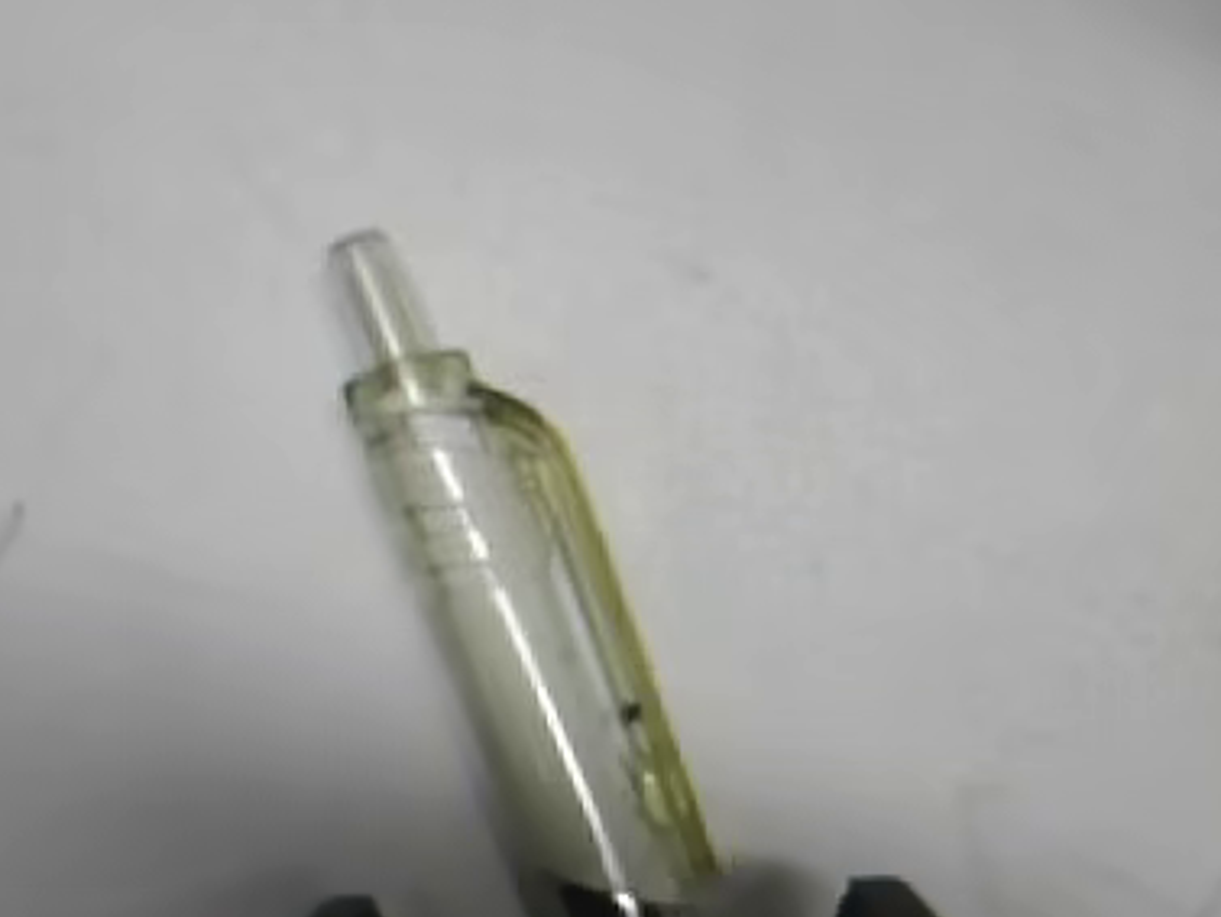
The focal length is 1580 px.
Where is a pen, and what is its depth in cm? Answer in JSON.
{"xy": [480, 487], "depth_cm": 13.2}
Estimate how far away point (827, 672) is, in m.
0.134
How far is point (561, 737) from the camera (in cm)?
13.2
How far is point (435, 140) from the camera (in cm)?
13.3
